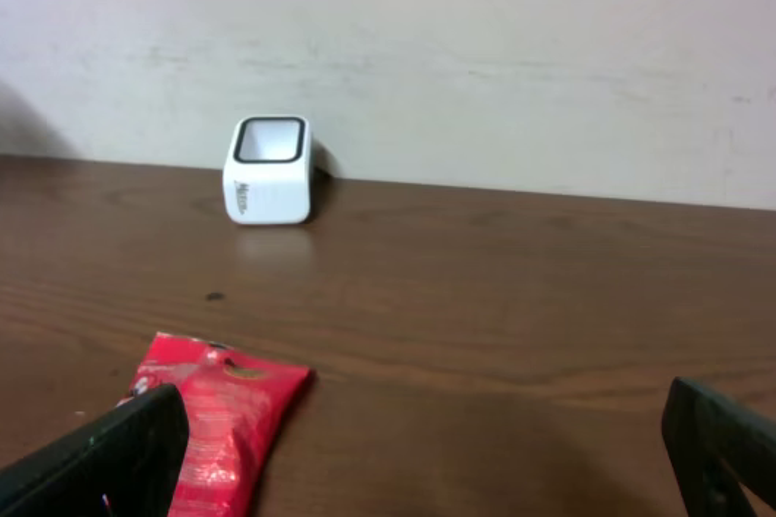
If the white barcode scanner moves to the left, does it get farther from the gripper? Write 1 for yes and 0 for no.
1
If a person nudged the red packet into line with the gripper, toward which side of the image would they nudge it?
Right.
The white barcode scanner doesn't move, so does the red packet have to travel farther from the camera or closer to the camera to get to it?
Farther.
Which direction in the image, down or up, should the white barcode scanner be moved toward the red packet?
Down.
